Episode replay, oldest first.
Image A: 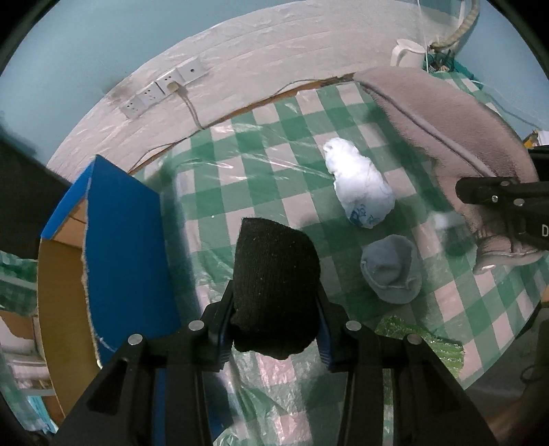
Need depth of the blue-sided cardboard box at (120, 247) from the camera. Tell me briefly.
Roughly 0.155m from the viewpoint.

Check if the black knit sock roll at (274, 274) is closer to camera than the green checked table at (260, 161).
yep

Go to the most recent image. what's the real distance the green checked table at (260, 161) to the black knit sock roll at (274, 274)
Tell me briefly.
About 0.176m.

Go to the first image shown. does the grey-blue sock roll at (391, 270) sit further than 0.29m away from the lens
nope

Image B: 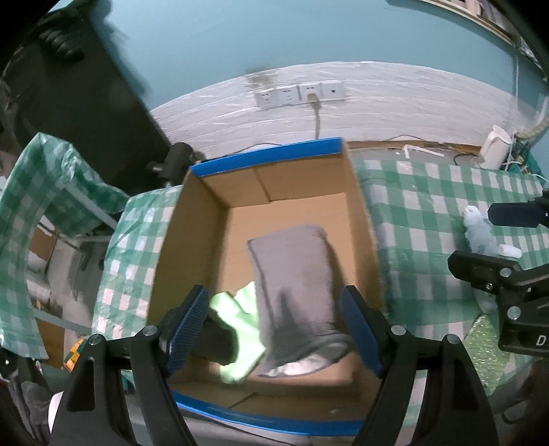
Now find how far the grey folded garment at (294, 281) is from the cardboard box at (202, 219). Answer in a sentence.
The distance is about 0.189m.

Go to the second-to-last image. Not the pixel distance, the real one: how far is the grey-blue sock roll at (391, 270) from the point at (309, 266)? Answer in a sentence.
It's about 0.084m.

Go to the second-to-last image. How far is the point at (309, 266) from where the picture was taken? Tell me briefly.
Close to 0.100m.

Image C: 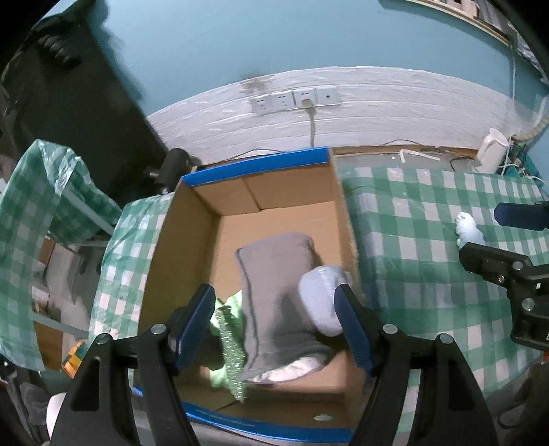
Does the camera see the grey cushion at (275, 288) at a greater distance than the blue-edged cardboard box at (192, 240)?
nope

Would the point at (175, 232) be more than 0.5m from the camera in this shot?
nope

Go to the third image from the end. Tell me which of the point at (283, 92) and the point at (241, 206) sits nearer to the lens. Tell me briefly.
The point at (241, 206), by the look of it.

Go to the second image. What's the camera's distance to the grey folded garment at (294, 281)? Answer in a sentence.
The camera is 0.208m from the grey folded garment at (294, 281).

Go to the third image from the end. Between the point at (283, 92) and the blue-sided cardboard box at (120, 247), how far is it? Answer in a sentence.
I'd say 0.853m.

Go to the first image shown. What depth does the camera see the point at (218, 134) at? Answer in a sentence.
The depth is 0.247m.

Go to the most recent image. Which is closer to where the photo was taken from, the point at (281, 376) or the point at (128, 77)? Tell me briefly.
The point at (281, 376), I think.

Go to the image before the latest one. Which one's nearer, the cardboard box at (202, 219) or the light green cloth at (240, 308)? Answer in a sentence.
The light green cloth is in front.

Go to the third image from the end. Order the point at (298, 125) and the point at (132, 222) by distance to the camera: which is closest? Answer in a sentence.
Pretty sure it's the point at (132, 222).

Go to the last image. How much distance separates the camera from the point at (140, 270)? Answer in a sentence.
It's 0.382m away.

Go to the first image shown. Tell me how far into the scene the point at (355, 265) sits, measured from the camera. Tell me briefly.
Estimated at 0.188m.

